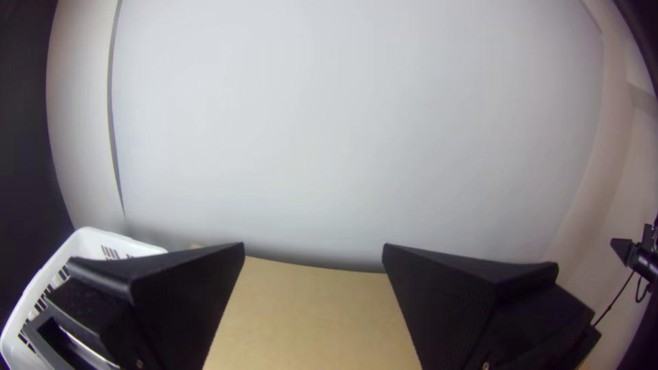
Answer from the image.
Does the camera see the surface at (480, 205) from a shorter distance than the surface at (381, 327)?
no
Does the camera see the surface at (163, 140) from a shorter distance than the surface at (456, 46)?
no
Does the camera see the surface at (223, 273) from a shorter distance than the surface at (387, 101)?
yes
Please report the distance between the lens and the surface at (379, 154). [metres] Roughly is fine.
approx. 0.53 metres
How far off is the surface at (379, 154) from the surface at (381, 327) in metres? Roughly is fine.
approx. 0.38 metres
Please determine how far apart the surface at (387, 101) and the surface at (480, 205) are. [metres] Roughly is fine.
approx. 0.43 metres
